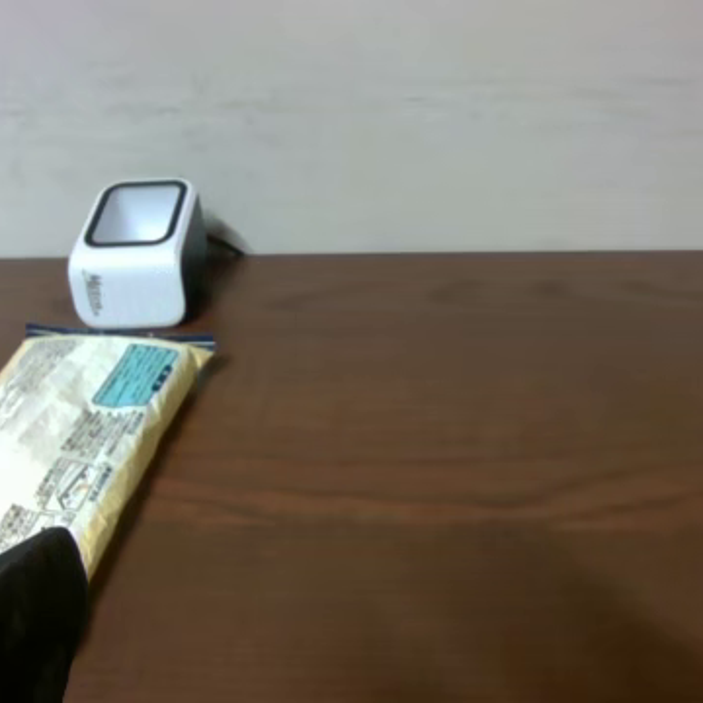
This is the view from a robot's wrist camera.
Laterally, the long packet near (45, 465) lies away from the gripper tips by 18 cm to the left.
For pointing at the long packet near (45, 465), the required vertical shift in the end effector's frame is down.
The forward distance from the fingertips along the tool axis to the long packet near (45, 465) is 19 cm.
